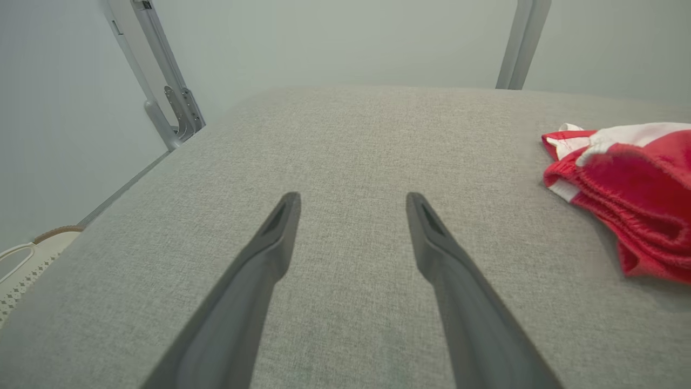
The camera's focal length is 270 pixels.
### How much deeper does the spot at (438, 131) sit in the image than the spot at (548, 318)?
How much farther the spot at (438, 131) is than the spot at (548, 318) from the camera: 0.146m.

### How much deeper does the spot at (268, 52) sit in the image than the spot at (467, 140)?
How much farther the spot at (268, 52) is than the spot at (467, 140) from the camera: 0.475m.

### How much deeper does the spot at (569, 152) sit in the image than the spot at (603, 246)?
How much farther the spot at (569, 152) is than the spot at (603, 246) from the camera: 0.035m.

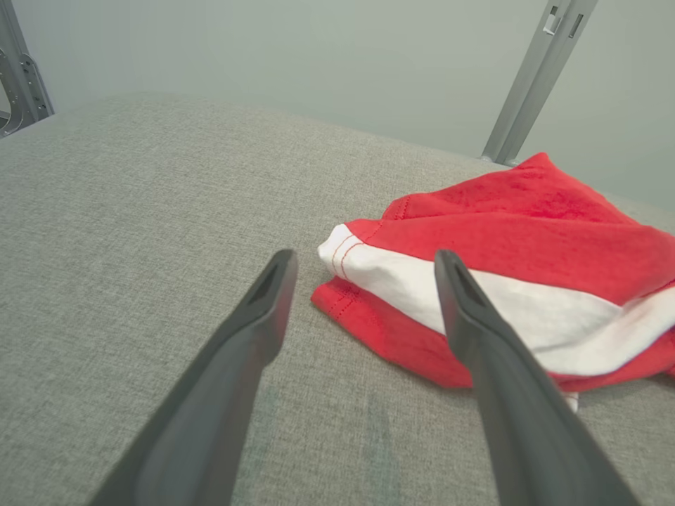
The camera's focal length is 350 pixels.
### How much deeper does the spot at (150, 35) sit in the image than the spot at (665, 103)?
How much farther the spot at (150, 35) is than the spot at (665, 103) from the camera: 0.103m.

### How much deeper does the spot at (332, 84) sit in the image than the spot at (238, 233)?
How much farther the spot at (332, 84) is than the spot at (238, 233) from the camera: 0.415m.

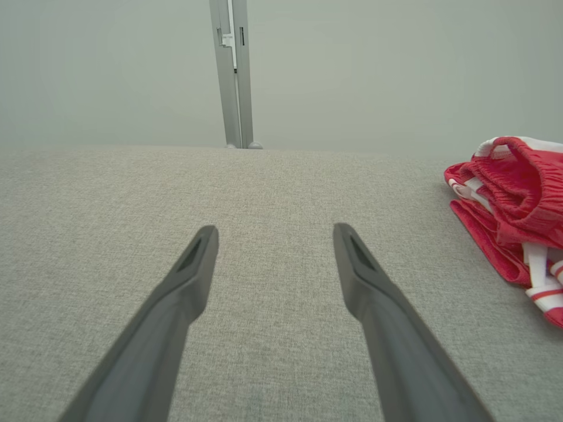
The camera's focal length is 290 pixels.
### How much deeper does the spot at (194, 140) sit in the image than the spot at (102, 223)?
How much farther the spot at (194, 140) is than the spot at (102, 223) from the camera: 0.498m.

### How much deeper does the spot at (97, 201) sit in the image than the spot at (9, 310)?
How much farther the spot at (97, 201) is than the spot at (9, 310) from the camera: 0.106m.

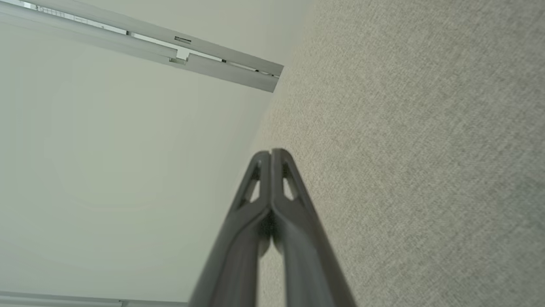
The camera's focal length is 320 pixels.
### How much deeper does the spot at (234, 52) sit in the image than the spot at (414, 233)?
How much farther the spot at (234, 52) is than the spot at (414, 233) from the camera: 0.550m.

